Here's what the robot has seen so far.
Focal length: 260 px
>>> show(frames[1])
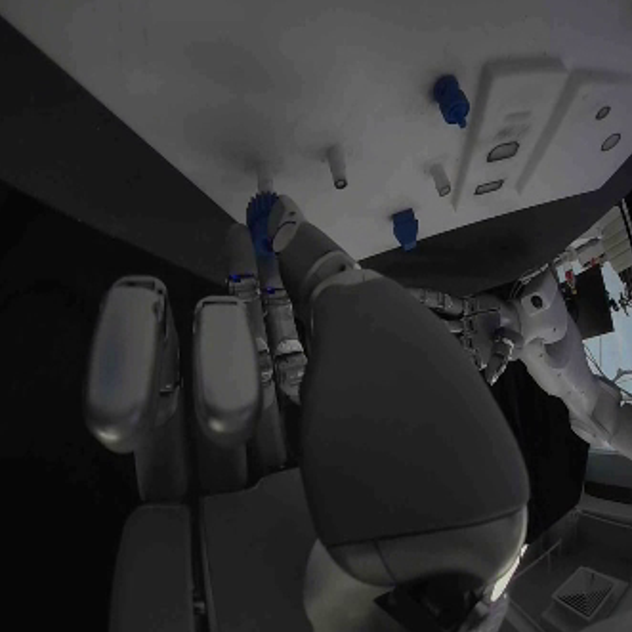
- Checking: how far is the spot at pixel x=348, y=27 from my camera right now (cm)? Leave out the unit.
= 7.3
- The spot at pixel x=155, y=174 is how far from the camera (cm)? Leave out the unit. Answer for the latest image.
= 12.3
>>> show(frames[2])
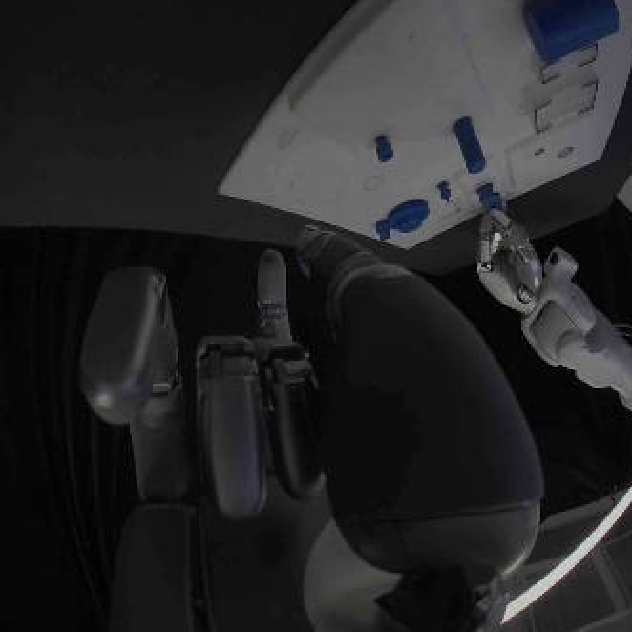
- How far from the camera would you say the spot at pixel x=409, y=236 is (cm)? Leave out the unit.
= 43.3
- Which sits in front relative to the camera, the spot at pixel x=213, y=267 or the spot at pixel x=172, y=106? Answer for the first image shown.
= spot at pixel x=172, y=106
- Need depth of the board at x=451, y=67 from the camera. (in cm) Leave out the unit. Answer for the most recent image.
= 12.3
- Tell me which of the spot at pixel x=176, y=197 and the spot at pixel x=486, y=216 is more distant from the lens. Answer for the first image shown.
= spot at pixel x=486, y=216
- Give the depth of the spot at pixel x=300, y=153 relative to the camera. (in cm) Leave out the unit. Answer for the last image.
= 20.6
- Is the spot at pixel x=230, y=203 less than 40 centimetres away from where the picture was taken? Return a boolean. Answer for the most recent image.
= true
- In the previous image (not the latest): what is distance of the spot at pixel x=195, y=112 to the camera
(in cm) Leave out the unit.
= 9.2
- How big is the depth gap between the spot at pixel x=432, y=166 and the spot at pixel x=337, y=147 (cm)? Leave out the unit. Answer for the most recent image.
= 4.3
